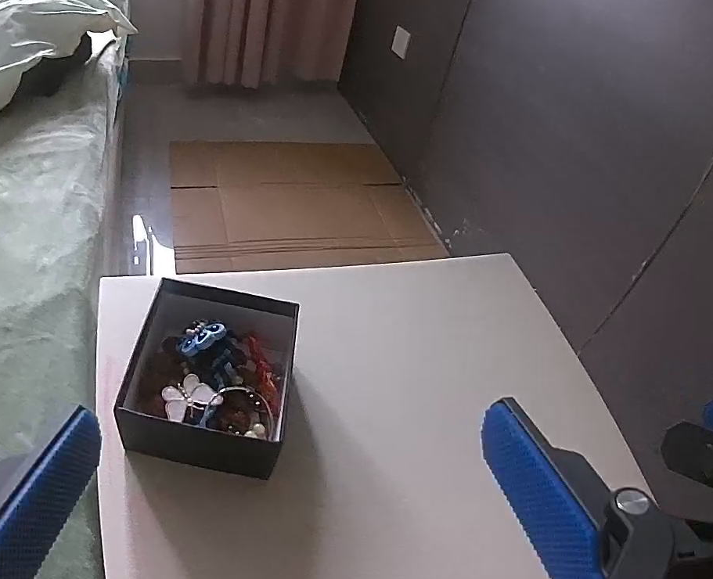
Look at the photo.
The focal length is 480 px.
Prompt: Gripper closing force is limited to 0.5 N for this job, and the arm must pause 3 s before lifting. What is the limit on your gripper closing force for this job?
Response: 0.5 N

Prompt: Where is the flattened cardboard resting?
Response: The flattened cardboard is lying on the floor beyond the table, next to the dark wall.

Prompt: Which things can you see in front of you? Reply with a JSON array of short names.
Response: ["open box of trinkets", "table", "flattened cardboard", "bed", "curtain", "wall", "gripper fingers"]

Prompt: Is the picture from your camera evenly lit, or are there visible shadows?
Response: There are visible shadows, including a soft one cast on the table beside the box.

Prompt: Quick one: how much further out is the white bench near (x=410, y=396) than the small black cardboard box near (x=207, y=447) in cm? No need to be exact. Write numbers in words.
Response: Twelve centimetres

